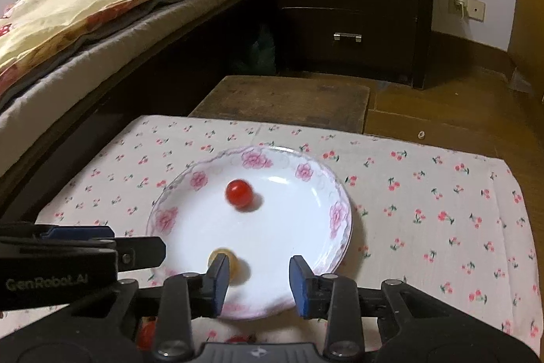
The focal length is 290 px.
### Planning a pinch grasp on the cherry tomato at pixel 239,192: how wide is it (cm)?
2.9 cm wide.

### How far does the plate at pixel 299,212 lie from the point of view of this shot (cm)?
Roughly 28.0 cm from the viewpoint.

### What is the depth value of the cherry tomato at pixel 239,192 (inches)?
The camera is 11.3 in from the cherry tomato at pixel 239,192.

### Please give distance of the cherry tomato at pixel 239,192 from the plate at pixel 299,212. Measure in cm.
Approximately 6.2 cm.

